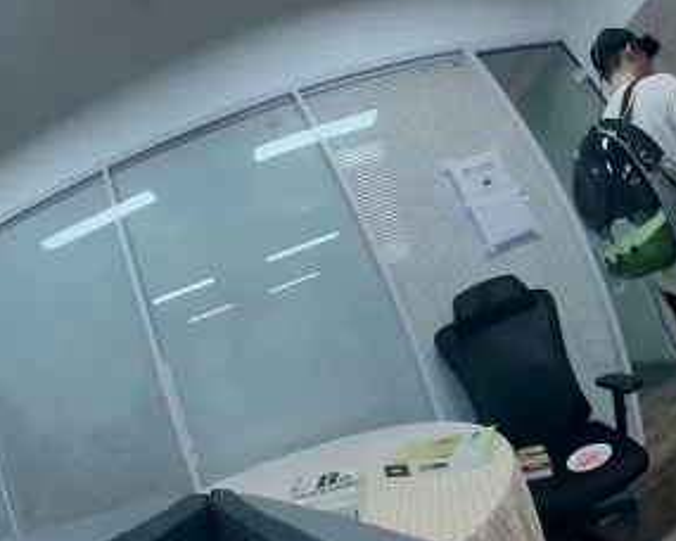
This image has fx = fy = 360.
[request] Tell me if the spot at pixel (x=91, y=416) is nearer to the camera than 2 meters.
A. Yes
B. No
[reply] A.
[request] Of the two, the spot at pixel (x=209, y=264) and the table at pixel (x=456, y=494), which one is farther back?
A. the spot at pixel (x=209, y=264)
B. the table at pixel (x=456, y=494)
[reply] A.
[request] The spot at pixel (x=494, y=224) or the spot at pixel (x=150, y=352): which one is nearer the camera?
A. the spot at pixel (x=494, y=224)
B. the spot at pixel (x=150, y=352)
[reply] B.
